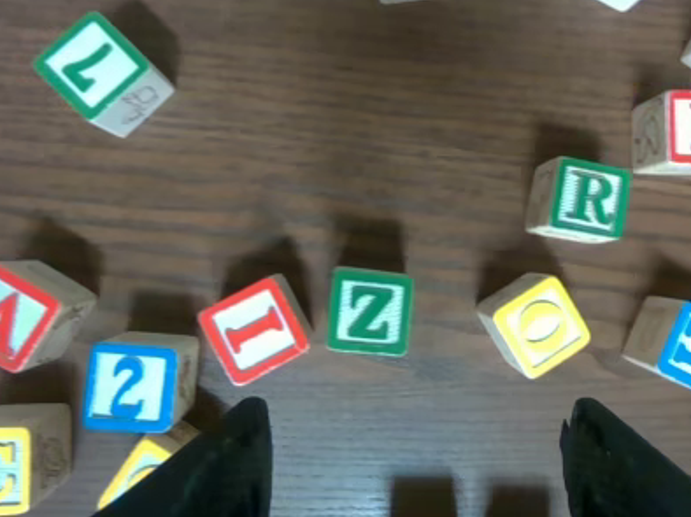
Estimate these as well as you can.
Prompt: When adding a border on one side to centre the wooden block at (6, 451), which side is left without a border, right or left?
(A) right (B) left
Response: (A) right

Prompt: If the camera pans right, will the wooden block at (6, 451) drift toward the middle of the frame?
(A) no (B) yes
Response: (A) no

